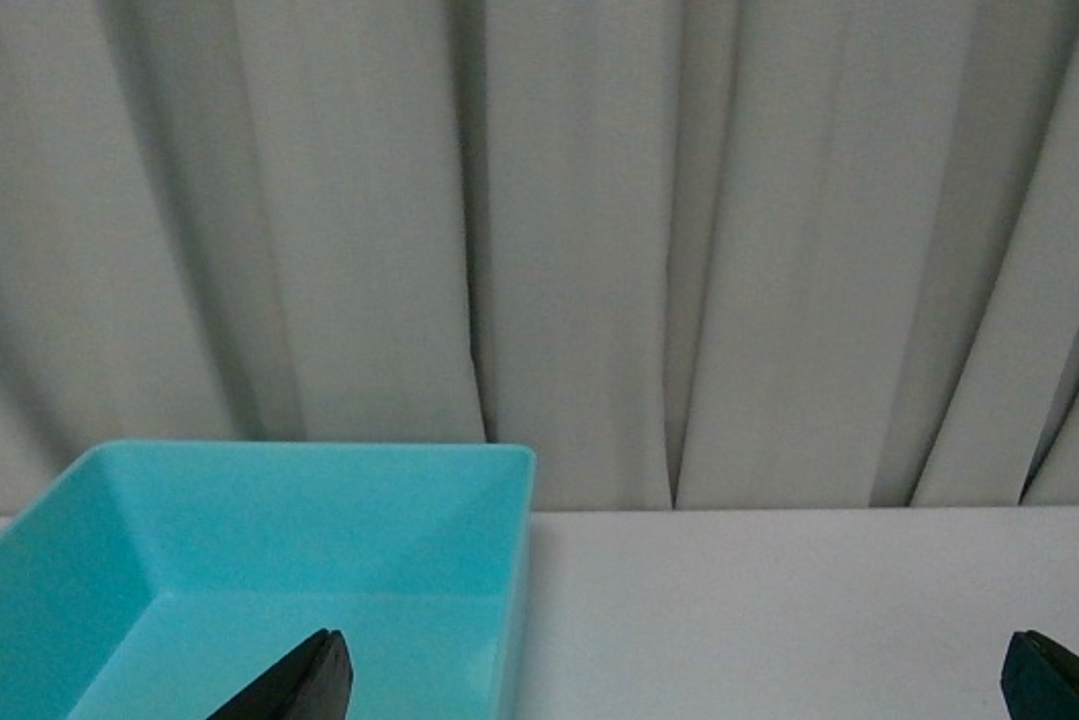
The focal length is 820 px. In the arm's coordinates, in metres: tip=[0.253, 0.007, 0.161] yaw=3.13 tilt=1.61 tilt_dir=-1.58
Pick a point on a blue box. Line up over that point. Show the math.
Blue box: pixel (203, 551)
Where the gripper would land: below the image
Error right in the image ≈ -0.229 m
Error up in the image ≈ 0.312 m
Image right, in the arm's axes = (cos(yaw), sin(yaw)) = (cos(3.13), sin(3.13)) = (-1.000, 0.012)
Image up, in the arm's axes = (-sin(yaw), cos(yaw)) = (-0.012, -1.000)
Move = error right * image right + error up * image up = -0.229 * (-1.000, 0.012) + 0.312 * (-0.012, -1.000) = (0.225, -0.315) m
New position = tip + move = (0.253, 0.007) + (0.225, -0.315) = (0.478, -0.308) m
Distance to move = sqrt(0.225^2 + (-0.315)^2) = 0.387 m
Lined up before moving (within 0.02 m)? 0.387 >= 0.02, so no
